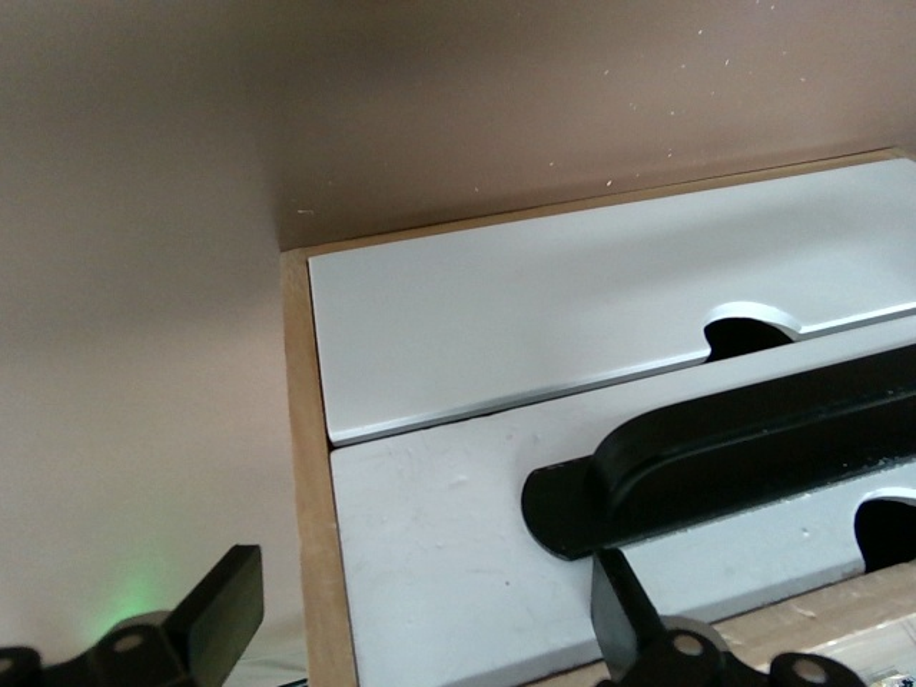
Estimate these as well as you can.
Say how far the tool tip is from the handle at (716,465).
9.0 cm
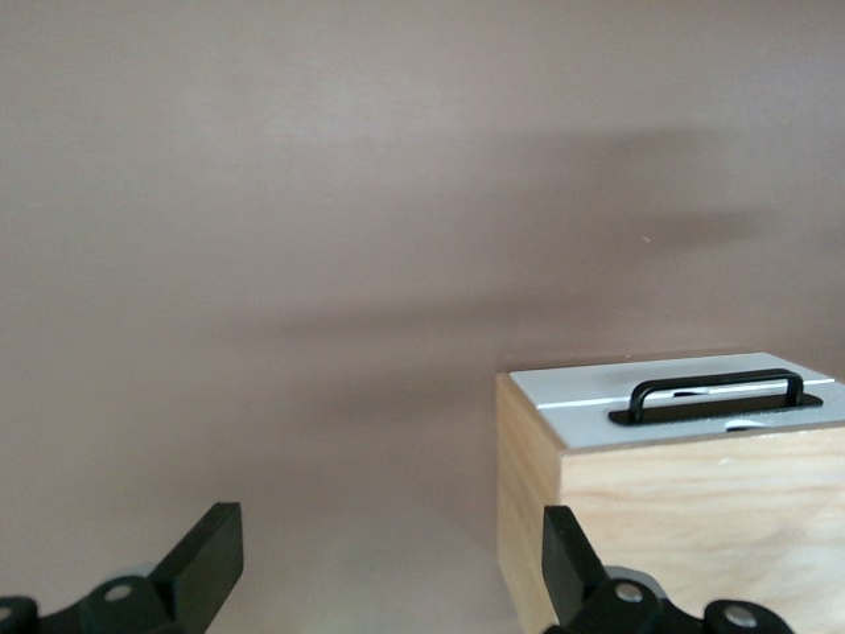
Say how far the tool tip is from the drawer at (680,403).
37.5 cm
